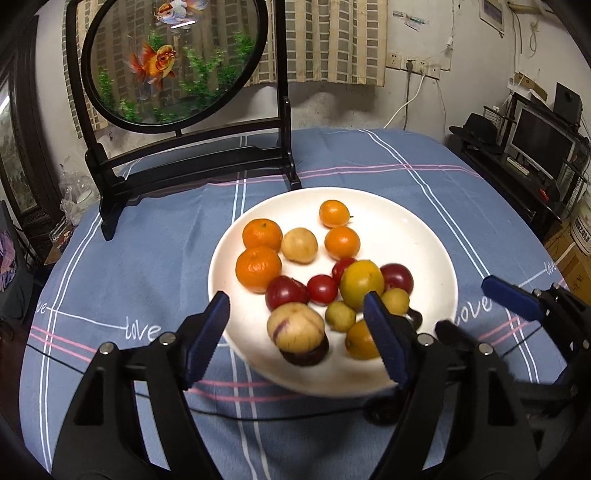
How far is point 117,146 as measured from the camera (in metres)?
0.81

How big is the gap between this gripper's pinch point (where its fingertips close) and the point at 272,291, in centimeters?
5.8

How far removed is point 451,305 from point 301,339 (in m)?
0.15

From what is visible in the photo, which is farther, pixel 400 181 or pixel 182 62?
pixel 400 181

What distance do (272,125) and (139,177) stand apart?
25.3 centimetres

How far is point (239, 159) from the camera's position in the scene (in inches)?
14.03

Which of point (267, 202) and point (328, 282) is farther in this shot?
point (267, 202)

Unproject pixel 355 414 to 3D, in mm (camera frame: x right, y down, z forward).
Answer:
(50, 149, 139)

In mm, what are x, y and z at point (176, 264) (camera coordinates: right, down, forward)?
(-147, 37, 252)

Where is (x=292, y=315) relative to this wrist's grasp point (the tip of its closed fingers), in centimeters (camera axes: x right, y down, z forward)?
(-0.2, 2.1, 1.7)

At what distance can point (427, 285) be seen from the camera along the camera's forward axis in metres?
0.21

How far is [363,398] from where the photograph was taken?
0.15m

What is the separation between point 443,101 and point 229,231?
51.06 inches

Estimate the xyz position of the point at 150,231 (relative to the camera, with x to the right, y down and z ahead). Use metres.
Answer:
(-0.221, -0.004, 0.297)

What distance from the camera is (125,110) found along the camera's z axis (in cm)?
24.1

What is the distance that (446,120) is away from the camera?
37.46 inches

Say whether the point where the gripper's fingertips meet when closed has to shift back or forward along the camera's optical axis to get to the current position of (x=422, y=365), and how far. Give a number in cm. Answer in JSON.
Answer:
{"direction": "back", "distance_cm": 7.1}

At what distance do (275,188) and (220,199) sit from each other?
0.09 metres

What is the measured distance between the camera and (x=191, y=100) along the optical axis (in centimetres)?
27.0

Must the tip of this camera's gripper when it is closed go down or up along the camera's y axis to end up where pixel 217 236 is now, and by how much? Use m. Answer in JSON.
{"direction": "up", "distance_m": 0.031}

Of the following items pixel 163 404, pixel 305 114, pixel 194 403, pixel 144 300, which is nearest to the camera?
pixel 163 404

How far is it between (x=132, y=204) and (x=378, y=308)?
0.45 m

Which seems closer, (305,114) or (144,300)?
(144,300)

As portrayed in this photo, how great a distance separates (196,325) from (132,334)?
0.18 m

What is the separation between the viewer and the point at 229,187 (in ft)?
1.23

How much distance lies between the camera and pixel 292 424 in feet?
0.45

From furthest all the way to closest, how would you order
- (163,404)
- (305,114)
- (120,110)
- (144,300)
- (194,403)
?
1. (305,114)
2. (120,110)
3. (144,300)
4. (194,403)
5. (163,404)
